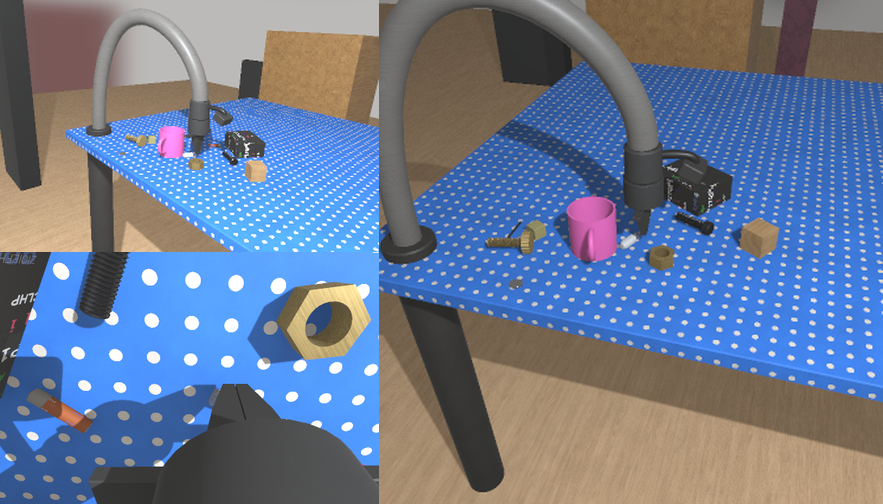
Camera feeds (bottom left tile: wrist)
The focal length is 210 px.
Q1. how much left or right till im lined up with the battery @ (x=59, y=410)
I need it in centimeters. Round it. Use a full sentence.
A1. I need to move sideways to line up with the battery @ (x=59, y=410), and the move is 12 cm left.

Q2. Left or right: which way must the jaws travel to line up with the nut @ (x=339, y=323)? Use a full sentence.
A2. Horizontally, the nut @ (x=339, y=323) is offset from the gripper to the right.

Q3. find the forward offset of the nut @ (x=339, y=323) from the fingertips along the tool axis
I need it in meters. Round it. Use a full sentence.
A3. In the pointing direction, the distance still to close between the jaws and the nut @ (x=339, y=323) is 0.01 m.

